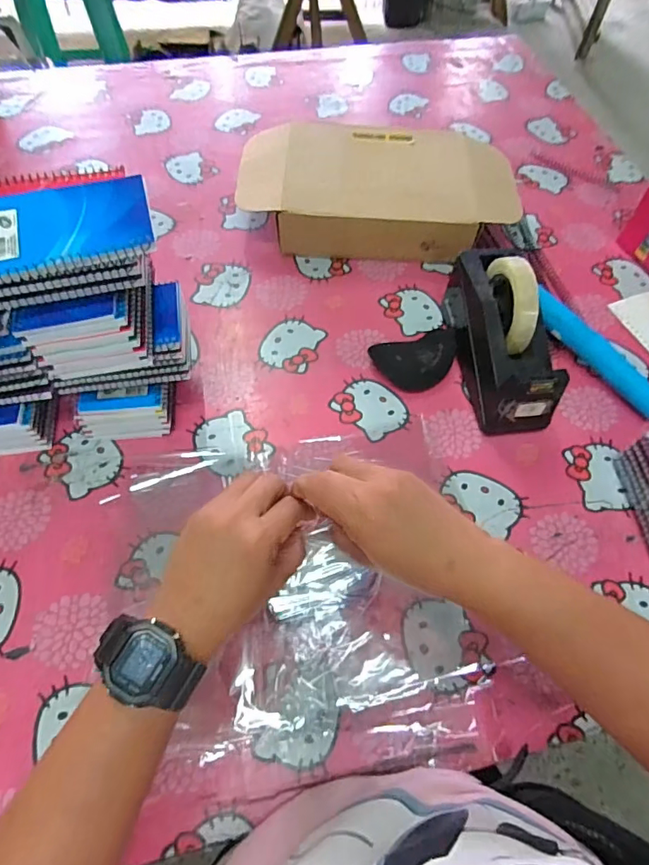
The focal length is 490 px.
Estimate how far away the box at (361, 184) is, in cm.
71.1
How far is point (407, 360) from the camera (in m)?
0.570
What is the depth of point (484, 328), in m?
0.515
